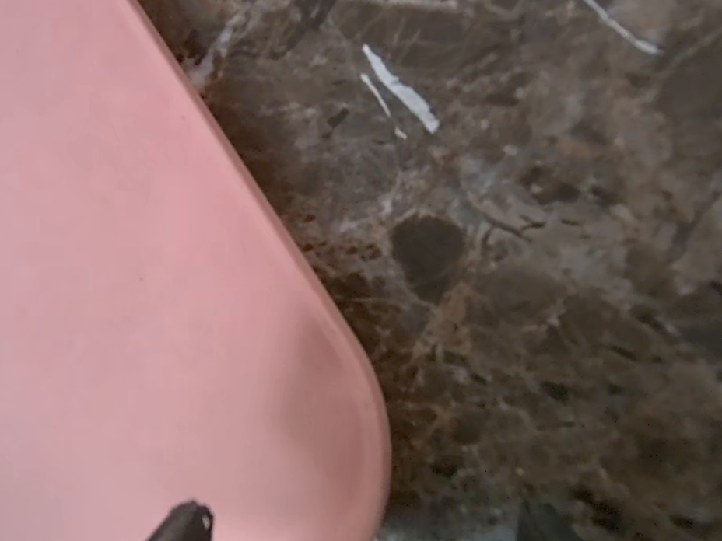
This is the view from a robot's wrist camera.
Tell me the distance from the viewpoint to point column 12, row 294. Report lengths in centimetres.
Approximately 16.1 cm.
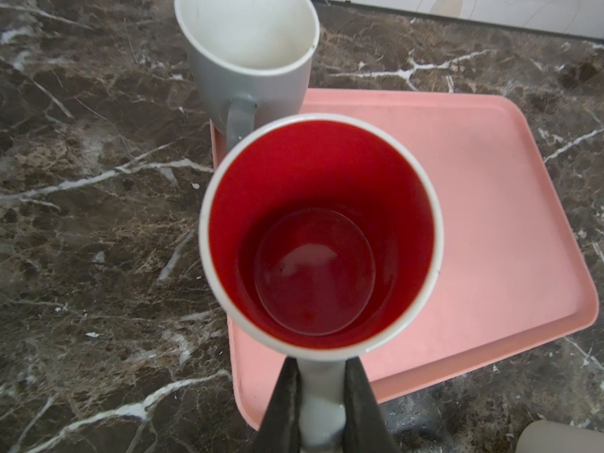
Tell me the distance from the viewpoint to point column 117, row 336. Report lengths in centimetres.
Approximately 18.6 cm.
